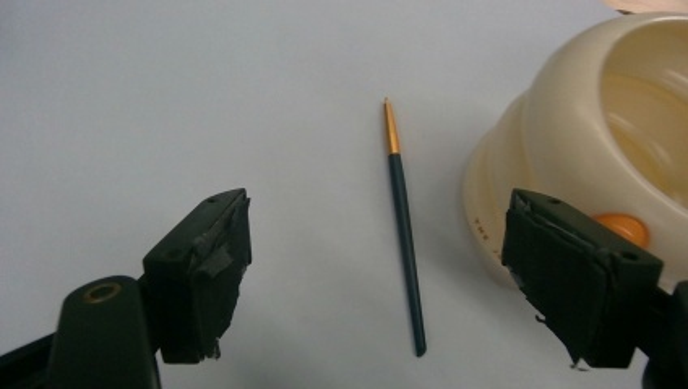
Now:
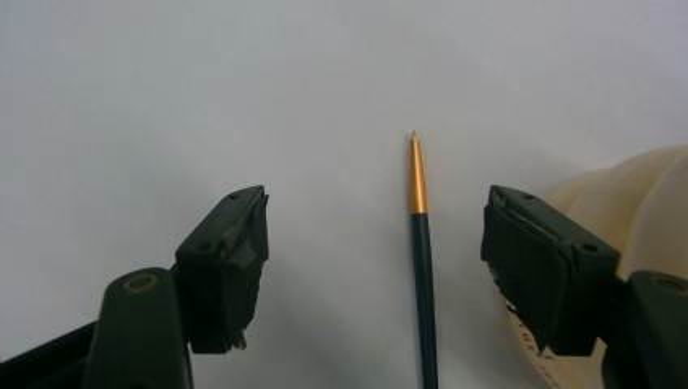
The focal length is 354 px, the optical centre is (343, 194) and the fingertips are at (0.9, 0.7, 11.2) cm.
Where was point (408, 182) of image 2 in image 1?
[383, 133]
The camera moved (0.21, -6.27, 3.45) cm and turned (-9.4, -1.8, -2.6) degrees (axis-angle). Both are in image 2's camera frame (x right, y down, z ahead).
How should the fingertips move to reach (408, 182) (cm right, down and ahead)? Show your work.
Match in image 1: (383, 133)
Lens distortion: small
With the camera's turn undone = (383, 133) rotated by (9.4, 1.8, 2.6) degrees = (401, 73)
Disparity in y = 73 - 182 = -109 px
Pixels from centre = 73 - 194 = -121 px
Depth = (focal length * move down - pixels from centre * move ahead) / disparity = (354 * (-6.27) - (-121) * 3.45) / (-109) = (-2219.58 - (-417.45)) / (-109) = -1802.13 / (-109) = 16.5 cm
Right of the camera = (x - centre x) * depth / focal length = (408 - 343) * 16.5 / 354 = 3.0 cm
Down from the camera = (y - centre y) * depth / focal length = (182 - 194) * 16.5 / 354 = -0.6 cm
Offset = (right, down, depth) - fingertips = (3.0, -0.6, 16.5) - (0.9, 0.7, 11.2) = (2.1, -1.3, 5.3) cm
Would closing now pinch that exact spot? no
